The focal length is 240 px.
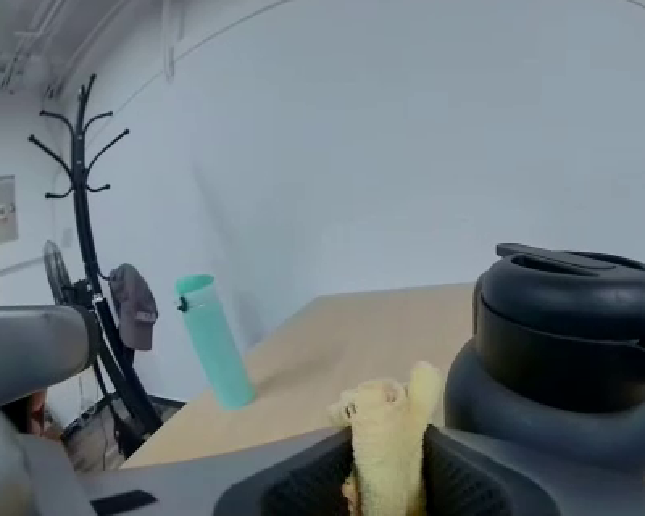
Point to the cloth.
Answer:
[387,481]

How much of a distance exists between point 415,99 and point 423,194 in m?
0.38

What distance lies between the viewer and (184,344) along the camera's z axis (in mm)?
1524

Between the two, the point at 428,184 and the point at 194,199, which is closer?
the point at 428,184

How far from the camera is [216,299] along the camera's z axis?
1.334 feet

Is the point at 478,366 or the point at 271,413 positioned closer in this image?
the point at 478,366

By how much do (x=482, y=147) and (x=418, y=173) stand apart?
26.7 cm

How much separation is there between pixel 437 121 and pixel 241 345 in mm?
1433

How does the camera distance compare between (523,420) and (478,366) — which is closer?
(523,420)

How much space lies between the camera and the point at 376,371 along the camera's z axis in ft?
1.34

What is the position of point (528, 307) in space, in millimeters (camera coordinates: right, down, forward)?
(77, 16, 71)

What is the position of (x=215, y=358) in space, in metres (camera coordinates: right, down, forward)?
(-0.185, 0.159, 0.389)

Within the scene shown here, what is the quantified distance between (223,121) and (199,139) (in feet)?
0.56

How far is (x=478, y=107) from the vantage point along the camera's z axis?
75.9 cm

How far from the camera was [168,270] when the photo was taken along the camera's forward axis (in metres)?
1.47

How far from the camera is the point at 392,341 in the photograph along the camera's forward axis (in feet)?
1.69

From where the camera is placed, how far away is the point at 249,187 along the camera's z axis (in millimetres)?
1165

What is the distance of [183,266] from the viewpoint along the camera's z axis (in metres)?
1.41
